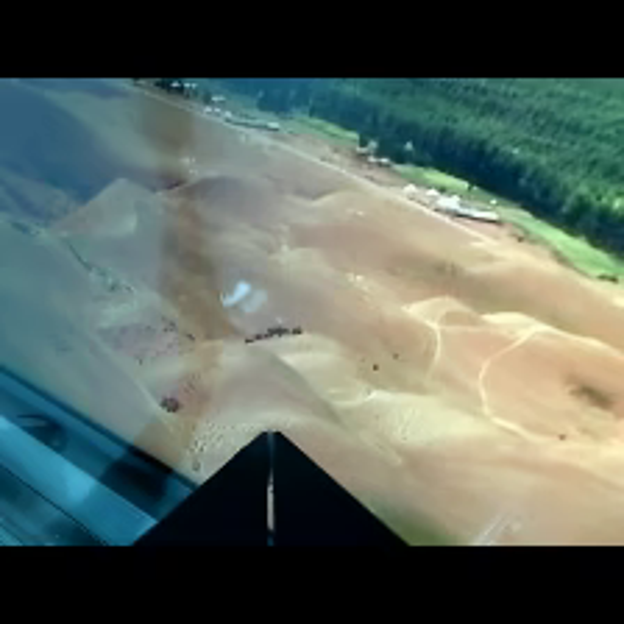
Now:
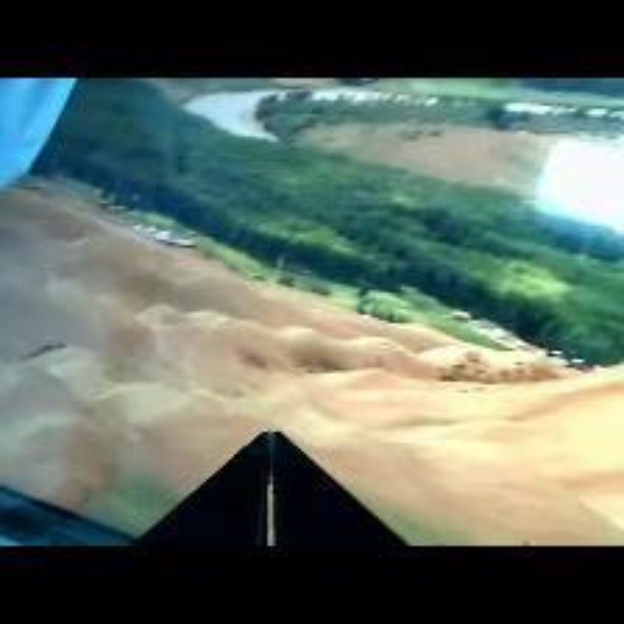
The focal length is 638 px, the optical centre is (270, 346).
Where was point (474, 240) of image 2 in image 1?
out of view
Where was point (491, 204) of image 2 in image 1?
out of view
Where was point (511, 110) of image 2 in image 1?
out of view
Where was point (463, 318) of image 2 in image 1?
out of view
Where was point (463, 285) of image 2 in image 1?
out of view
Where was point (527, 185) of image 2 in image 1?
out of view
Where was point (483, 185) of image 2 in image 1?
out of view
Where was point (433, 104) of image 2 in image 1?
out of view
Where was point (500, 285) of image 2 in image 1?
out of view
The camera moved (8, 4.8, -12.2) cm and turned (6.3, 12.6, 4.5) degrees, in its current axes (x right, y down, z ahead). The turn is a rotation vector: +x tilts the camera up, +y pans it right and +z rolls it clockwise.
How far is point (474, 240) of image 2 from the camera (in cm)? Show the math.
Match in image 1: out of view, so can't triangulate
Depth by eye ≈ 38.4 cm
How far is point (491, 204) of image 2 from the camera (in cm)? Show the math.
Match in image 1: out of view, so can't triangulate
Depth by eye ≈ 37.9 cm
